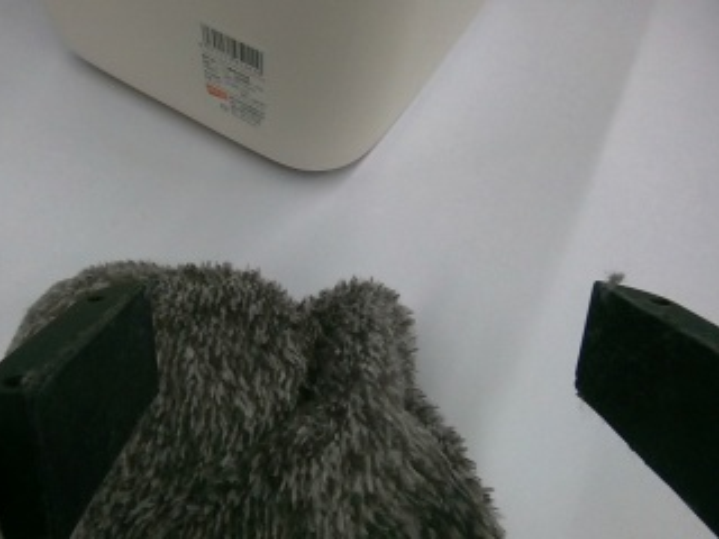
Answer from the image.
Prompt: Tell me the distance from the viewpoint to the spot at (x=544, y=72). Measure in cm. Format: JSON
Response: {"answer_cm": 27.8}

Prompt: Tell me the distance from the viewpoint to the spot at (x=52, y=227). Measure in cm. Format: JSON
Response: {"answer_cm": 18.5}

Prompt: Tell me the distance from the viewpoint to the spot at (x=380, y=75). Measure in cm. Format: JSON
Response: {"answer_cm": 17.5}

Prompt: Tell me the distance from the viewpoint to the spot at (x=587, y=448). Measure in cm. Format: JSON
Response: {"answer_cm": 17.6}

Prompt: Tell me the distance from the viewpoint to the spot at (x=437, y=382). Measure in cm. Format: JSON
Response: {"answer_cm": 17.9}

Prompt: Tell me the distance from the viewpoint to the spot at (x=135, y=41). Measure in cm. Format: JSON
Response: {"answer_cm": 18.5}

